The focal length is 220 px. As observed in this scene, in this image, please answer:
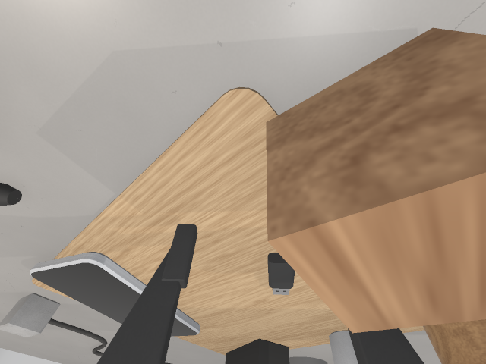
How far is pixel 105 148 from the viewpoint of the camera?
0.317 ft

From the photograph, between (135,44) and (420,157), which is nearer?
(420,157)

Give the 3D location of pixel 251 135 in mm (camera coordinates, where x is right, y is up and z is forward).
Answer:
(3, 18, 85)

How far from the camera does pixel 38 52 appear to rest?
0.07 meters

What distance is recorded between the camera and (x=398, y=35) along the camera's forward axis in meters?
0.06

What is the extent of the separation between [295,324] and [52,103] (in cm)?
24.2

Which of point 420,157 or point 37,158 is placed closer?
point 420,157

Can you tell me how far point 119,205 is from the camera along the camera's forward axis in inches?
4.63

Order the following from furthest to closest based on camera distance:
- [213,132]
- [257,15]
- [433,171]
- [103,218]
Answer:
1. [103,218]
2. [213,132]
3. [257,15]
4. [433,171]

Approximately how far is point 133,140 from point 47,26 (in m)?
0.04

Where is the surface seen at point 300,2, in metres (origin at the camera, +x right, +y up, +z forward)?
(0.016, 0.050, 0.060)

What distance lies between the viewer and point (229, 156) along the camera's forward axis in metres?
0.09

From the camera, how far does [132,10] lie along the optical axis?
0.210ft

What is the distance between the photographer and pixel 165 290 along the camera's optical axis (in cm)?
8.8

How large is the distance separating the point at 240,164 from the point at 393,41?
64mm

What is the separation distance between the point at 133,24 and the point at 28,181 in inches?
4.12

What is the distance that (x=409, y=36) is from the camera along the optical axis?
0.207 feet
